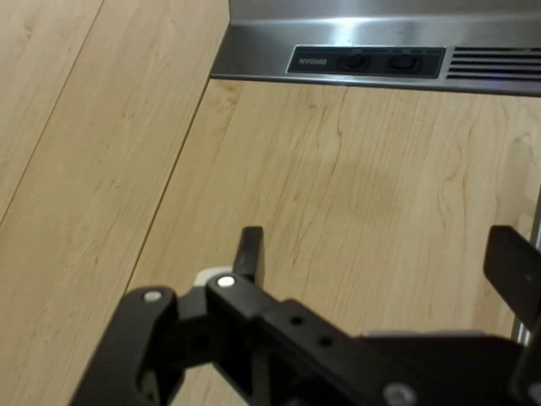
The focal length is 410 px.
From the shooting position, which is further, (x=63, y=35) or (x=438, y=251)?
(x=63, y=35)

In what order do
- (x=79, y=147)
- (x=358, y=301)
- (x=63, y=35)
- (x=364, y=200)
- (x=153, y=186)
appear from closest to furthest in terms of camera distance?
(x=358, y=301)
(x=364, y=200)
(x=153, y=186)
(x=79, y=147)
(x=63, y=35)

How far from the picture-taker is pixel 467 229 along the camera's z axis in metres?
0.284

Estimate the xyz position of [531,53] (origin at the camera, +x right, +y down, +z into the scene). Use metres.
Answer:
(0.198, -0.114, 0.301)

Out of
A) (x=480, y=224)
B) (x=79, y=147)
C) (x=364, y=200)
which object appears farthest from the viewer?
(x=79, y=147)

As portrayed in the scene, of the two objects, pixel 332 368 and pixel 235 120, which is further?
pixel 235 120

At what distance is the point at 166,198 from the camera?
434mm

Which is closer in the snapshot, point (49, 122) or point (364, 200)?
point (364, 200)

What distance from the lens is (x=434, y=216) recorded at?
0.979 ft

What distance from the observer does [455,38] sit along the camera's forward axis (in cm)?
33.4

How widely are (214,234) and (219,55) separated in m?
0.208

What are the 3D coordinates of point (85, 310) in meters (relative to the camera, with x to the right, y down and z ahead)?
(-0.189, 0.110, 0.439)

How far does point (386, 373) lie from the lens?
0.236ft

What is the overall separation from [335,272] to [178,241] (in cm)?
16.5

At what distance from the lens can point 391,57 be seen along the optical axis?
357mm

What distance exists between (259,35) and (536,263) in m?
0.388

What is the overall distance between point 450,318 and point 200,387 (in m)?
0.203

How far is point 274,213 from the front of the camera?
0.366m

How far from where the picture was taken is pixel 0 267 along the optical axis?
0.531 m

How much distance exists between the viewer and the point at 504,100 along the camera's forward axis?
0.302 m

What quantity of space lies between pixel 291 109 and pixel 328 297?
0.181m

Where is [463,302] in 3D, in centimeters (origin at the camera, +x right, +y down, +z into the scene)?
(13.0, 6.7, 27.0)

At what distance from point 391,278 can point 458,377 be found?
8.83 inches
